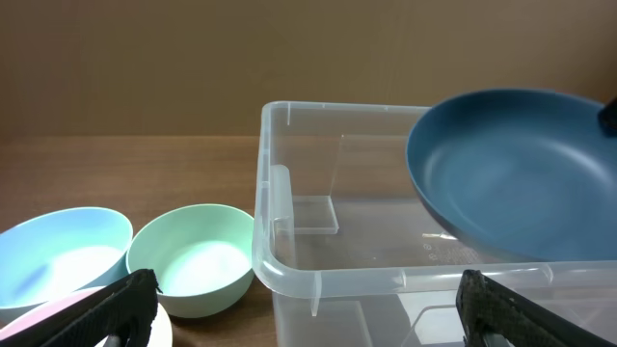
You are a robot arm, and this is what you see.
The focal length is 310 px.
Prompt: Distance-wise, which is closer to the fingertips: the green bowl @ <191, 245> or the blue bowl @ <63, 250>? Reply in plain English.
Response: If you compare the green bowl @ <191, 245> and the blue bowl @ <63, 250>, the one nearest the gripper jaws is the green bowl.

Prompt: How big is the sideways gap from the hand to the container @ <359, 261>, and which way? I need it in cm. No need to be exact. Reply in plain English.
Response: The side offset from the fingertips to the container @ <359, 261> works out to 5 cm to the right.

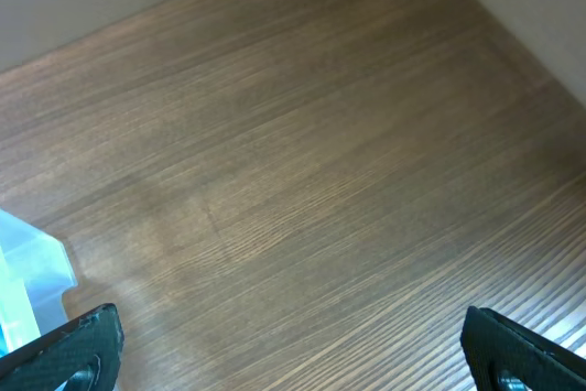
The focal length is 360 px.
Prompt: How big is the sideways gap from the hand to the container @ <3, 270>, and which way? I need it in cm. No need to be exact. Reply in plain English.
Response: The side offset from the fingertips to the container @ <3, 270> works out to 22 cm to the left.

